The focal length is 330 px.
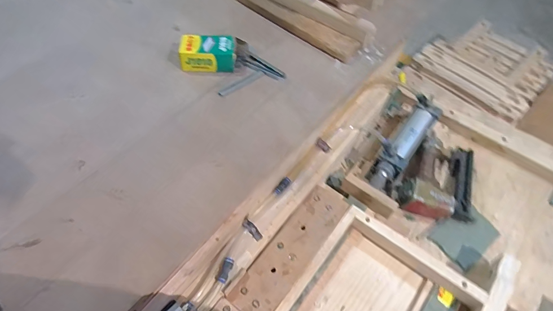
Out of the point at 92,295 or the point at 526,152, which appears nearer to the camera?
the point at 92,295

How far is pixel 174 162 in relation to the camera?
0.609 m

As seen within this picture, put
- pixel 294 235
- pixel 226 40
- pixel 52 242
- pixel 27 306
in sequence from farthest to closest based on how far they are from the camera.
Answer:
1. pixel 226 40
2. pixel 294 235
3. pixel 52 242
4. pixel 27 306

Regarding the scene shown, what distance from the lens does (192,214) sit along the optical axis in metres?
0.577

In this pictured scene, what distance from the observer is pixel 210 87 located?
701 mm

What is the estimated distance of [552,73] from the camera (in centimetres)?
190.9

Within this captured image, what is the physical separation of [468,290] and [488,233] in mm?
187

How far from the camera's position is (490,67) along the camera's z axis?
1.839 meters

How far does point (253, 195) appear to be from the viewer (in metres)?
0.610

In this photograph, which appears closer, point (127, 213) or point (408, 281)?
point (127, 213)

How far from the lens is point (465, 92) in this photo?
145.4 cm

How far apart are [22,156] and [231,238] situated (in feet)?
1.393

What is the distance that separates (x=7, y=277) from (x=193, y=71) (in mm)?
495

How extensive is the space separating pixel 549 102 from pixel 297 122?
1896mm

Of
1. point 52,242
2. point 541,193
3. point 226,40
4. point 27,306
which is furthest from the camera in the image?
point 541,193

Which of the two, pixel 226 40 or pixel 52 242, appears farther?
pixel 226 40

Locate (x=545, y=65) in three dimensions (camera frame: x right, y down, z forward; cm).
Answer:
(150.3, -50.6, 193.0)

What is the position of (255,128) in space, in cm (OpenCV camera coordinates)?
(-4.3, -5.4, 65.5)

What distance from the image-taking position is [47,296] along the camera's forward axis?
472 mm

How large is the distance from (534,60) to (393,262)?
188.7cm

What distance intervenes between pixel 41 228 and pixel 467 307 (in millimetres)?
777

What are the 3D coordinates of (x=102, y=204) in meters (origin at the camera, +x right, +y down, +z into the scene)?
(-0.302, 0.085, 0.558)

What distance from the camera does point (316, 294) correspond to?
2.041 feet
